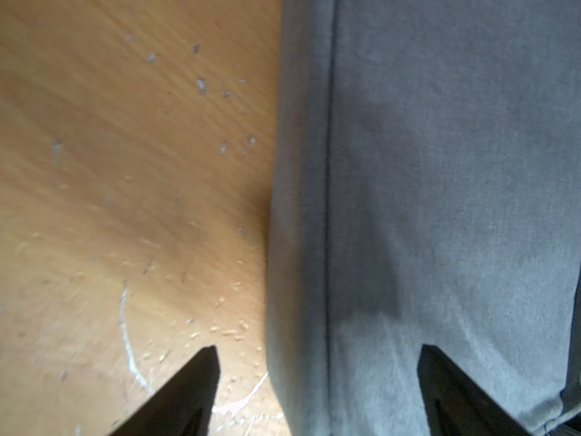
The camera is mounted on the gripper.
Camera-to-pixel (120, 206) range, in inches? Return JSON. Answer: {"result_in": 5.1}
Not the pixel distance, the real one: how far is pixel (133, 273) from pixel (120, 206), in inches? Return JSON. Answer: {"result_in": 1.3}
What distance is pixel (133, 273) from the camera at, in inches? Return JSON. Answer: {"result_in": 5.3}
How far are pixel (107, 219) and pixel (140, 388) from each other, in inches? Return JSON. Answer: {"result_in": 3.4}
please estimate depth for pixel (527, 367)
Report lengths in inches. Return JSON. Answer: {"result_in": 5.3}
the depth at pixel (203, 22), in inches? Return JSON. Answer: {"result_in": 5.4}
How far off is pixel (107, 92) from pixel (527, 367), in inches? Return JSON. Answer: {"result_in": 10.7}
